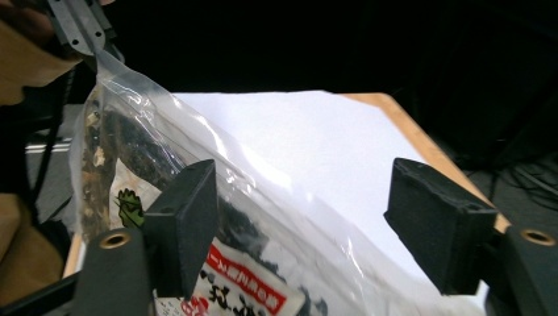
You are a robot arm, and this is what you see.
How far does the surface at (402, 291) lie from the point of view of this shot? 31.1 cm.
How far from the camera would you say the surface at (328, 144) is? 48.2 cm.
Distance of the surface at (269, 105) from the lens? 53.8 cm.
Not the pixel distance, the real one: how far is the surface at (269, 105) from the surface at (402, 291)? 36.7 cm.
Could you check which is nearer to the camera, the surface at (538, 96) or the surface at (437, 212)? The surface at (437, 212).
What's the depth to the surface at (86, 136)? 16.7 cm.
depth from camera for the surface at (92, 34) 15.4 cm.
